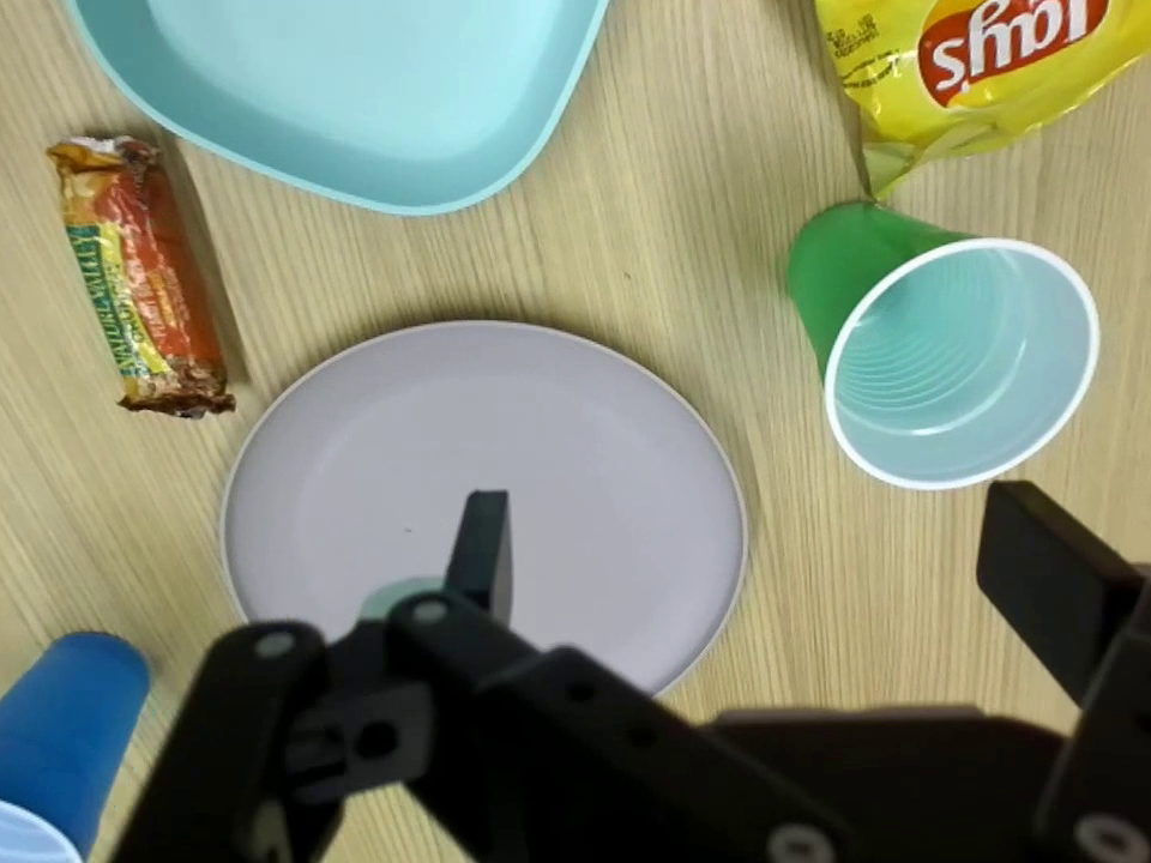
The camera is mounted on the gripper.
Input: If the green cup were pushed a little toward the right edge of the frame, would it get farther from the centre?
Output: Yes
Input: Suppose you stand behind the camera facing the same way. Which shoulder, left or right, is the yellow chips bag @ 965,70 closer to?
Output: Right
